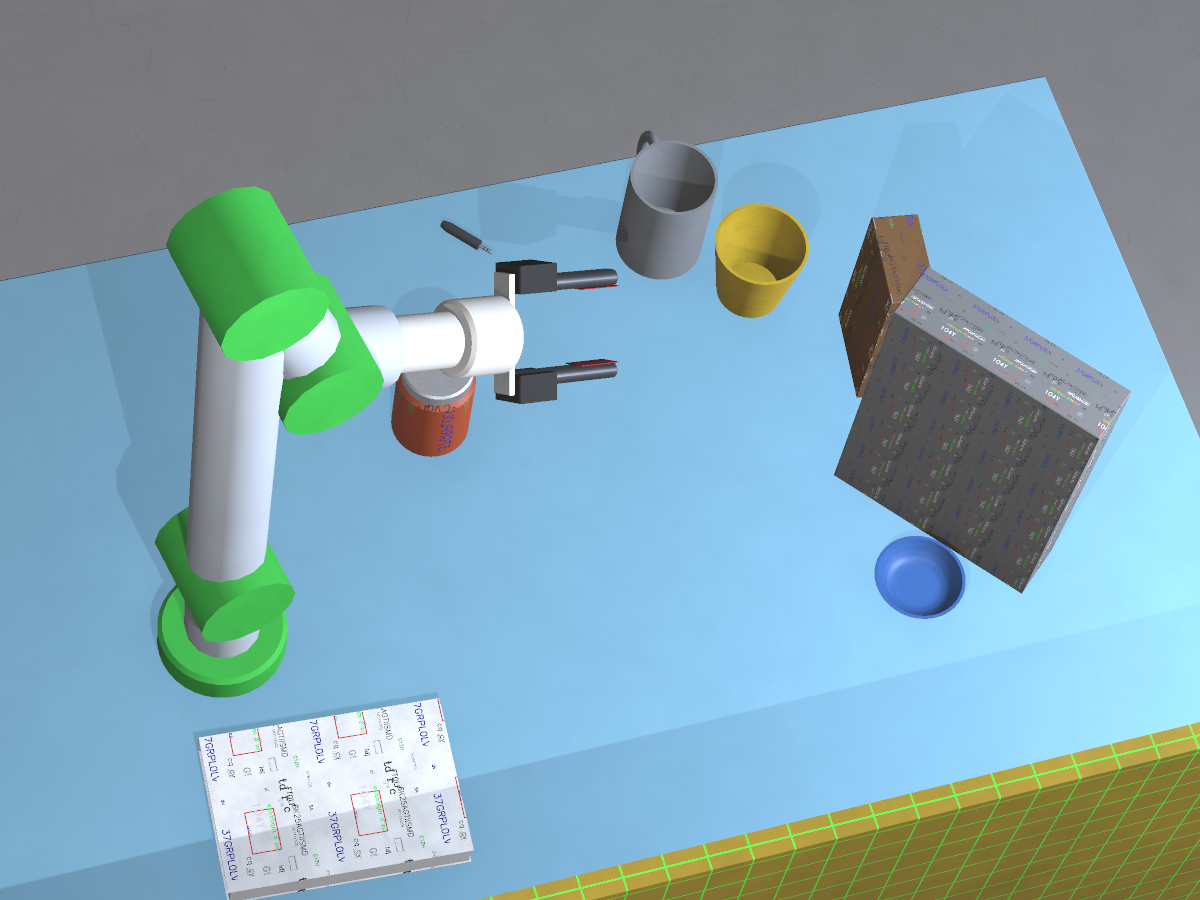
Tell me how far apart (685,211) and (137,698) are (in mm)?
669

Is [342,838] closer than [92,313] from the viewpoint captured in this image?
Yes

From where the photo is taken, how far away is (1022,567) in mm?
3110

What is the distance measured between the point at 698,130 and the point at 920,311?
3.959 ft

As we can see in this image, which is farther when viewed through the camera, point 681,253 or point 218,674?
point 681,253

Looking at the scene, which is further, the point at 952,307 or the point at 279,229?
the point at 952,307

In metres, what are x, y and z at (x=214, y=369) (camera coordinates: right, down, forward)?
(-0.287, -0.060, 2.566)

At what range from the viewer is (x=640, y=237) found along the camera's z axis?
10.537 feet

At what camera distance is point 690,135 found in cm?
408.9

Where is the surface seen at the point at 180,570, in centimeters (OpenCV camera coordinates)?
(-35.0, 10.1, 288.0)

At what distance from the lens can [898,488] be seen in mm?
3133

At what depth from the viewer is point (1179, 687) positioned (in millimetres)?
3118

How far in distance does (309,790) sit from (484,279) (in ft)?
1.825

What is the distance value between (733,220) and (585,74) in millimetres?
937

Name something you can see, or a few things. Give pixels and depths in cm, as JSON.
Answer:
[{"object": "bowl", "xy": [920, 577], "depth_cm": 313.7}, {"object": "cup", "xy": [757, 258], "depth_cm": 327.2}]

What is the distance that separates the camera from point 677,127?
409.3 centimetres

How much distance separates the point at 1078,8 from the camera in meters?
4.245

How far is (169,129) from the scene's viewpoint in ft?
13.157
